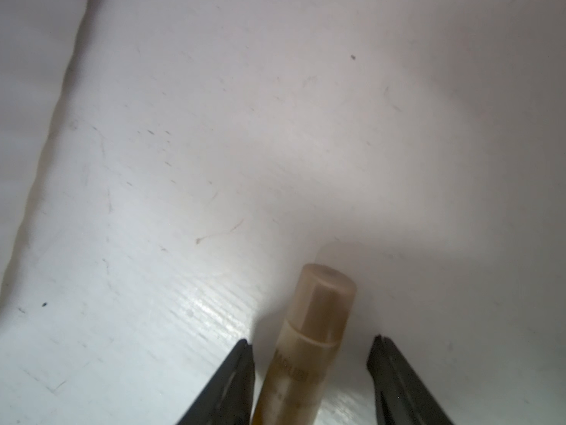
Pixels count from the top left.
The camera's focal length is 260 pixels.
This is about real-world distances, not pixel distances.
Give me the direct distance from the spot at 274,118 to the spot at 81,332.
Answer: ~0.106 metres
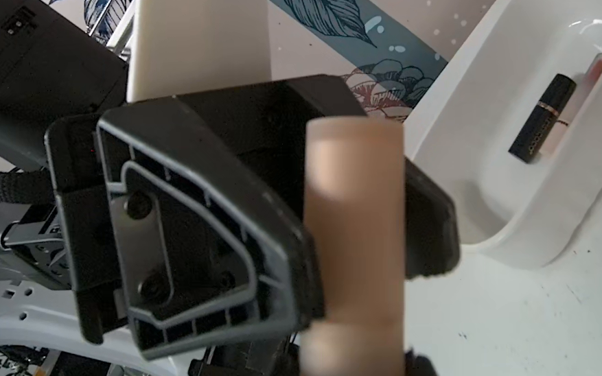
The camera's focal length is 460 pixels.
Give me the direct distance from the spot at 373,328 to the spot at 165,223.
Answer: ~0.066 metres
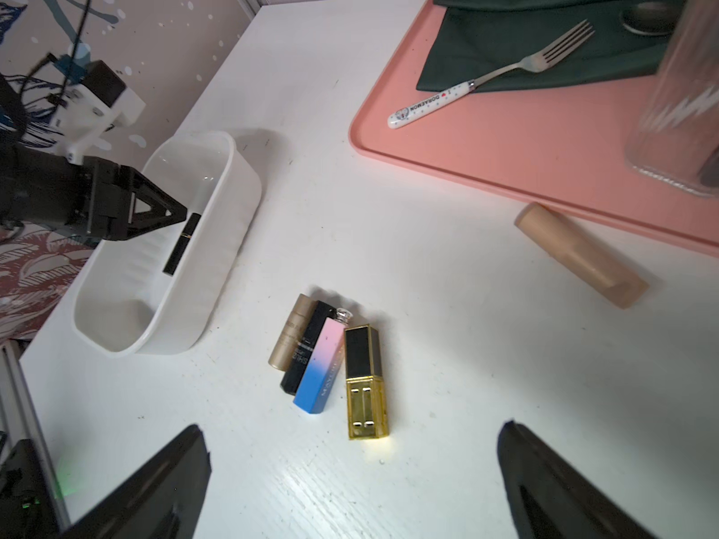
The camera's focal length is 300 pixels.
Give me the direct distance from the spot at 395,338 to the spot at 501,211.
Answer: ~0.130 metres
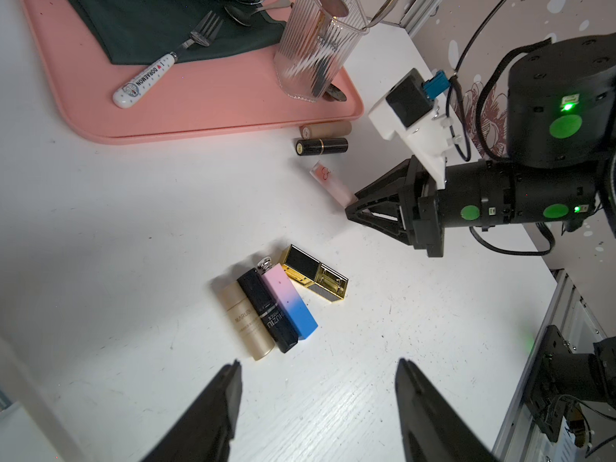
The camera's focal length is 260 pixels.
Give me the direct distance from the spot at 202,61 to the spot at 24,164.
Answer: ~0.201 metres
